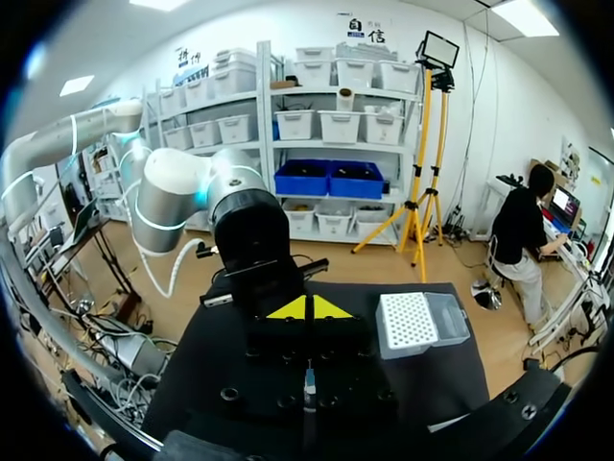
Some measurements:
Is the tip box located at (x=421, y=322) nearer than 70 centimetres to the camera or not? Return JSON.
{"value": true}

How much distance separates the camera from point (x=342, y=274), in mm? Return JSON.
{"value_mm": 1603}

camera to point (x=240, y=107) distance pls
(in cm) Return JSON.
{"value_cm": 172.2}

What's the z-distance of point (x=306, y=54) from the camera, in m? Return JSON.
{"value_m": 1.130}

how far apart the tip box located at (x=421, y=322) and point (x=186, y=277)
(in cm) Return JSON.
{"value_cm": 180.9}

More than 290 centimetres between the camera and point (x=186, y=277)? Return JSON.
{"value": false}

